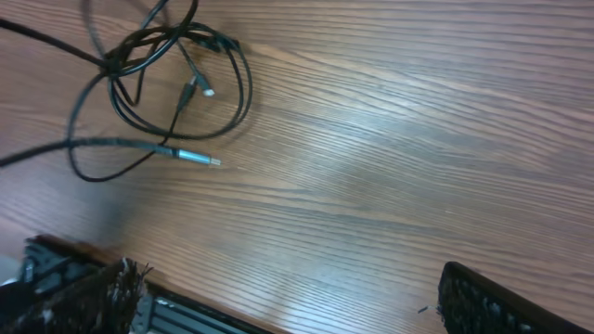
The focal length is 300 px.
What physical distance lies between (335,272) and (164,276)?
254mm

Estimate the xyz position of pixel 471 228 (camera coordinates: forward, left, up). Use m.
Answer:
(0.340, -0.201, -0.072)

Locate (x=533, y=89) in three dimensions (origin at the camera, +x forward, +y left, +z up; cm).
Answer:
(31.5, -25.2, 8.0)

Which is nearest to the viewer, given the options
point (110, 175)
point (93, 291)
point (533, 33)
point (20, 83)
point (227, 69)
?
point (93, 291)

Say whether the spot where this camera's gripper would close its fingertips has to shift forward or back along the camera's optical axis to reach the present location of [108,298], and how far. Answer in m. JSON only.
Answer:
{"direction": "back", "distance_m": 0.018}

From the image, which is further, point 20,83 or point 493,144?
point 20,83

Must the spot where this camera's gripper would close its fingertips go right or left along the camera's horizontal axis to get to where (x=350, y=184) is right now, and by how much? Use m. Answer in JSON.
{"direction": "right", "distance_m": 0.068}

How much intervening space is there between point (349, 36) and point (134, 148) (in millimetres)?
338

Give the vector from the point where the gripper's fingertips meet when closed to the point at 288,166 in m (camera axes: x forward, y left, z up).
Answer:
(0.291, 0.008, 0.034)

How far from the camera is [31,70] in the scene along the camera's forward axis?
476 millimetres

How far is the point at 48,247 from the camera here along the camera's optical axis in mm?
470

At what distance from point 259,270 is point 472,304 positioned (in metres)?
0.357

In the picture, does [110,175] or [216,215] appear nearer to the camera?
[216,215]

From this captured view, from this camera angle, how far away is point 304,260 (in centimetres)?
39.0

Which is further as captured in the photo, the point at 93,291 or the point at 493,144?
the point at 493,144

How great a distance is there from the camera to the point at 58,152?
476 mm

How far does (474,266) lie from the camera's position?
1.121ft

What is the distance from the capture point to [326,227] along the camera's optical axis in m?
0.380

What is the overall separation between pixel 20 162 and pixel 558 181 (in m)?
0.757

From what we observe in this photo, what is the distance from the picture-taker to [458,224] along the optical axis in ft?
1.123

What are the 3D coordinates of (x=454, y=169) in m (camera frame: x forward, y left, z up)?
(0.339, -0.181, -0.004)

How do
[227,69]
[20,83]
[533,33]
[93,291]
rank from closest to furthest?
[93,291], [533,33], [227,69], [20,83]

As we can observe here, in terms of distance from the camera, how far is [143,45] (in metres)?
0.421

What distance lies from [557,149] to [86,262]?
63.2 centimetres

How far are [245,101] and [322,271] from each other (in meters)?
0.241

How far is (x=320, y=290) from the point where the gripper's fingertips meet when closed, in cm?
32.1

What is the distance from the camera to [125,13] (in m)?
0.427
